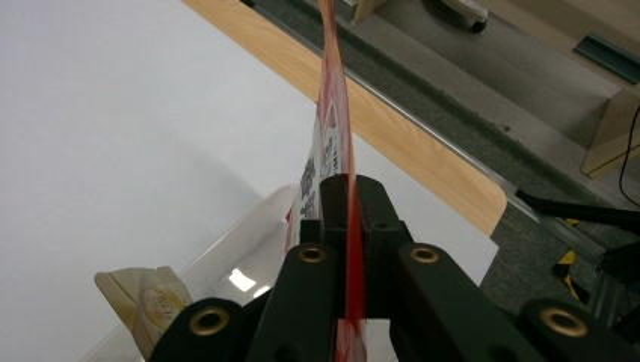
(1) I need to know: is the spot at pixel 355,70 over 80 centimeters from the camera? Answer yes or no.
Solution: yes
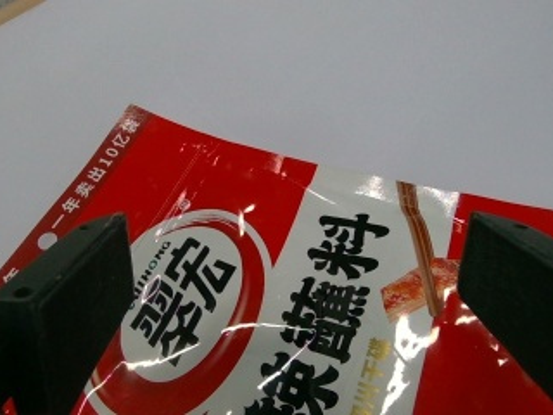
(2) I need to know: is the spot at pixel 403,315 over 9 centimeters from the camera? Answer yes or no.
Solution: yes
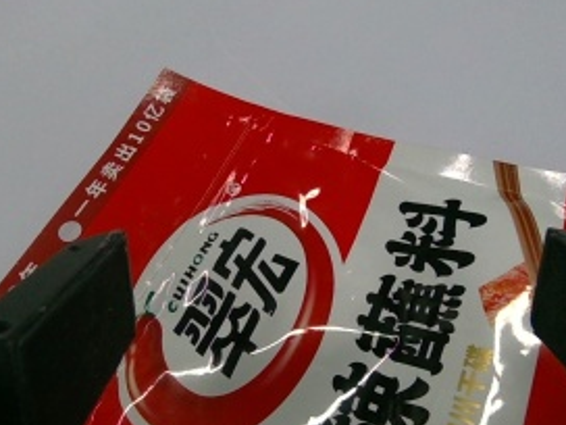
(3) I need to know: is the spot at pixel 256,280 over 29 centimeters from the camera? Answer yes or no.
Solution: no
